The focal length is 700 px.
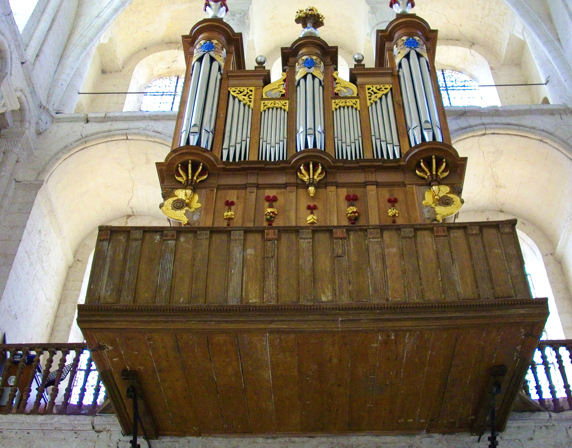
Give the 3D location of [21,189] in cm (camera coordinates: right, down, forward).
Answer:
(-387, -50, 1025)

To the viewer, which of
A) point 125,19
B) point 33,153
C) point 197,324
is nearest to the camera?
point 197,324

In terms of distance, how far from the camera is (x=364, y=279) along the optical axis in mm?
5933

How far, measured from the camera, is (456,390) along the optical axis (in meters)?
6.47

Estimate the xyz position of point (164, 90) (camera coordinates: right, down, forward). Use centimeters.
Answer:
(-249, -273, 1425)

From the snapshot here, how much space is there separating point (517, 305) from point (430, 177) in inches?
91.2

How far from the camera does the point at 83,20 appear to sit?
12370 mm

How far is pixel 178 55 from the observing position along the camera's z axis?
14701 mm

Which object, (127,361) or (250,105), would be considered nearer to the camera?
(127,361)

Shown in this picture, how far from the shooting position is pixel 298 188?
7.80 m

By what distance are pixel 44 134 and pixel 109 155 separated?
41.1 inches

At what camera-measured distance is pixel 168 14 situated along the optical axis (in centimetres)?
1452

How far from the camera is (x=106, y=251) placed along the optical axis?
6163mm

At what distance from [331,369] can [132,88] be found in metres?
9.37

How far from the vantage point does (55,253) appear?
11177 mm

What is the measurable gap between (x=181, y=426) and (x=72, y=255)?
5660 millimetres

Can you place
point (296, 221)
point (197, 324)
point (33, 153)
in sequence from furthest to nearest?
point (33, 153) > point (296, 221) > point (197, 324)

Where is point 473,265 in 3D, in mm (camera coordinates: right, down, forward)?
(1608, 358, 5958)

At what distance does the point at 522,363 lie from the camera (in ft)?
20.2

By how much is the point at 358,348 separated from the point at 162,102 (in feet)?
30.3

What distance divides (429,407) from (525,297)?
162 centimetres

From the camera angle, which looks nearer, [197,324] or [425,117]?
[197,324]

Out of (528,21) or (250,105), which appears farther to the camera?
(528,21)
